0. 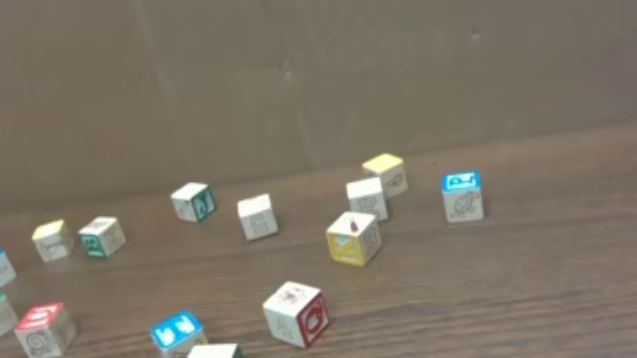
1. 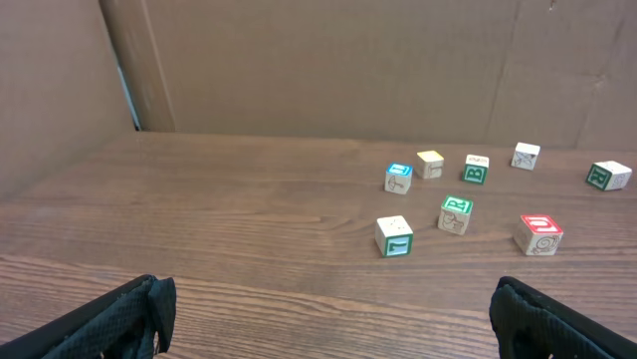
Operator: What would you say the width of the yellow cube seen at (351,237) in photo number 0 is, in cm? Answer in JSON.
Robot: {"value_cm": 4.3}
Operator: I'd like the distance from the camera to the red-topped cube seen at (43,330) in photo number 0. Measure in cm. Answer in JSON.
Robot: {"value_cm": 44.4}
